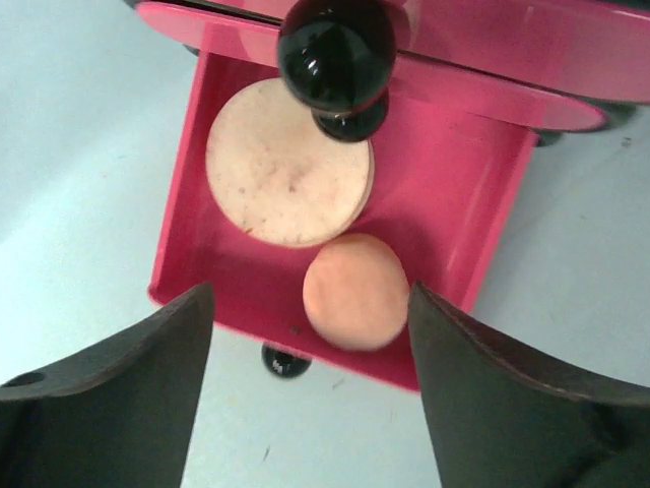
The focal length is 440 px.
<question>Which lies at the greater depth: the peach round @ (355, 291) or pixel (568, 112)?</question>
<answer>peach round @ (355, 291)</answer>
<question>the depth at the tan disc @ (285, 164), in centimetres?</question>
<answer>23.1</answer>
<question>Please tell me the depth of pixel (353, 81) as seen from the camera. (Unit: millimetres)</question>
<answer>106</answer>
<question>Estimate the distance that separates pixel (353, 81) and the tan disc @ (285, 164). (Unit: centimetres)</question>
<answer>12.8</answer>
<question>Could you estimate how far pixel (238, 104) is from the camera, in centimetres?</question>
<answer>22.6</answer>
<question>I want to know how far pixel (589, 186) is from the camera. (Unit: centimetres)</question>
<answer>25.2</answer>
